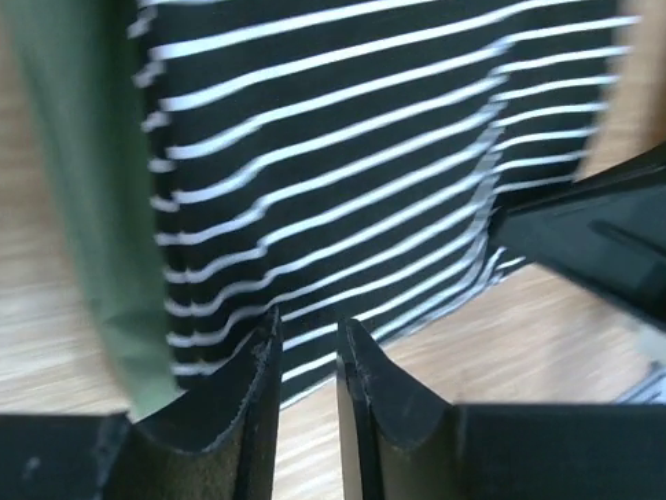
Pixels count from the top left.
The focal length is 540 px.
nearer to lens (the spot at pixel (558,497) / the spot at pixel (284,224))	The spot at pixel (558,497).
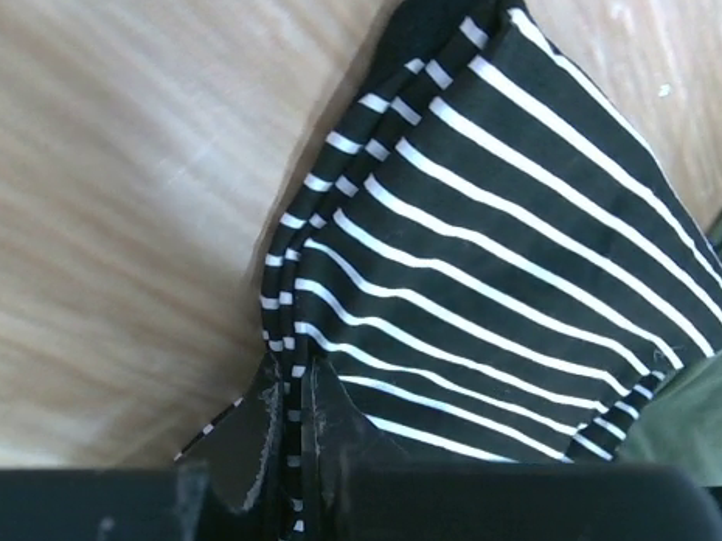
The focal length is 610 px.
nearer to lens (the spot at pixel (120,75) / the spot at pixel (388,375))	The spot at pixel (120,75).
